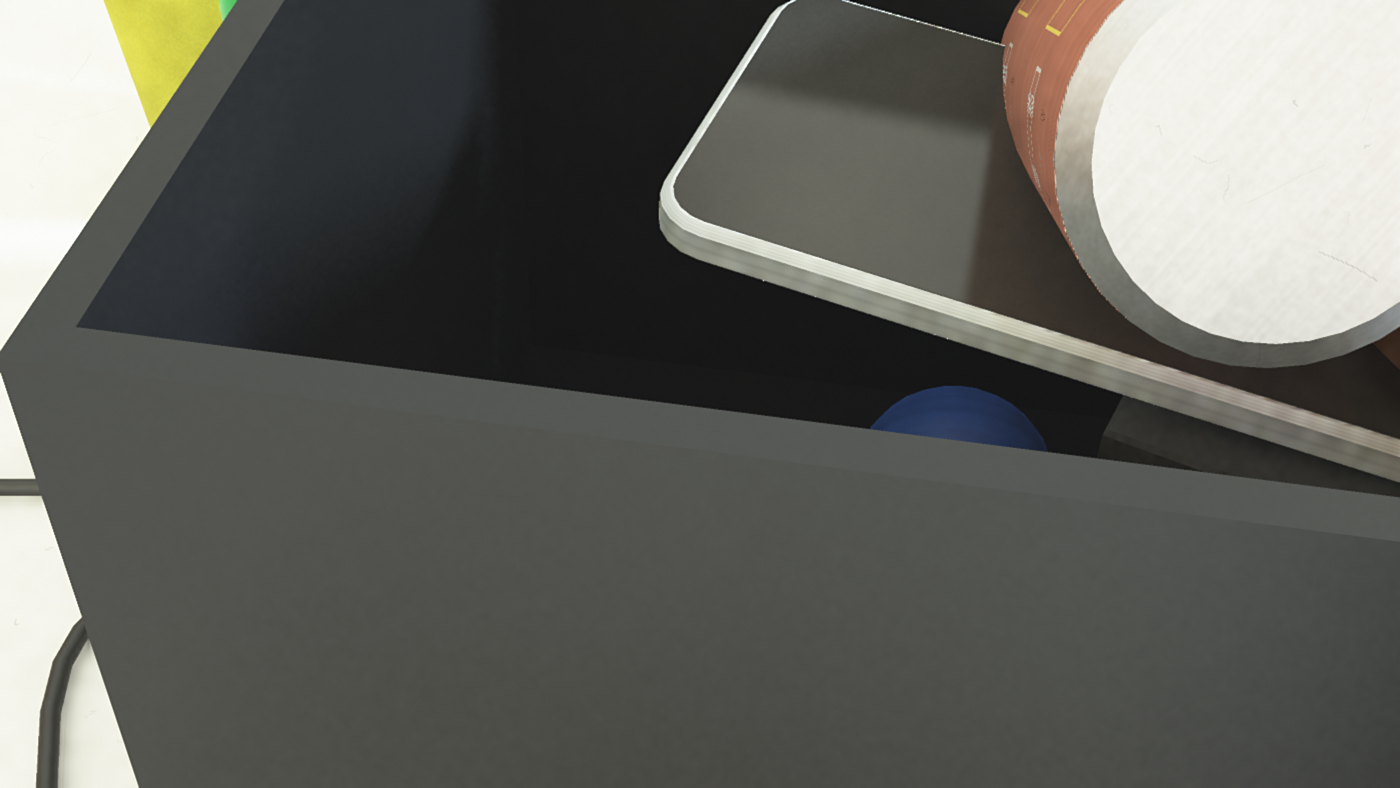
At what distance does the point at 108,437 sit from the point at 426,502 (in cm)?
3.5

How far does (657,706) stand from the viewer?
202 mm

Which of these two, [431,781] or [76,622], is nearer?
[431,781]

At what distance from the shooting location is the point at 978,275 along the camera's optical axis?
278mm

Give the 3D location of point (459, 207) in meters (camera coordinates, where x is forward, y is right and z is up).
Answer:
(0.342, -0.047, 0.037)

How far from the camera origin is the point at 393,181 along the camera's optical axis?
29.4 centimetres

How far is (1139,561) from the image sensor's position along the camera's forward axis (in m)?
0.17

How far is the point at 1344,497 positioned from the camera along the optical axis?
170 mm

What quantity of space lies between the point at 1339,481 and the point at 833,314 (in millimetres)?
163

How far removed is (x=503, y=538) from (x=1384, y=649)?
0.09m

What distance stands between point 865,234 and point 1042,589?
4.48 inches

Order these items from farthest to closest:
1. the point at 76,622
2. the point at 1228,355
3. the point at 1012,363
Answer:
the point at 1012,363 → the point at 76,622 → the point at 1228,355

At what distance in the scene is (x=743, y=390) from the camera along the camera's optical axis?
1.390 ft

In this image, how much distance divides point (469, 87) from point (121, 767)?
15.0 centimetres

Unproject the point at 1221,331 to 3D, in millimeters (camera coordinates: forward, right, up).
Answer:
(212, 64, 8)

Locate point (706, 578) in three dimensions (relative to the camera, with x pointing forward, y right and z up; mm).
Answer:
(186, 1, -20)

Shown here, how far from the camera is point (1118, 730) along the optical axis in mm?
192

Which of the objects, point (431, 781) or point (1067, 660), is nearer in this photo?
point (1067, 660)

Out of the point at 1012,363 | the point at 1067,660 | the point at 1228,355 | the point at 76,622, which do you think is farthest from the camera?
the point at 1012,363

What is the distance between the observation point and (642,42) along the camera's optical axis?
1.210 ft

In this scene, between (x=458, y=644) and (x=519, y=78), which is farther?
(x=519, y=78)

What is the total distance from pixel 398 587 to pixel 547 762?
0.03m

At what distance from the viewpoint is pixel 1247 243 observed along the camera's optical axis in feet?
0.69
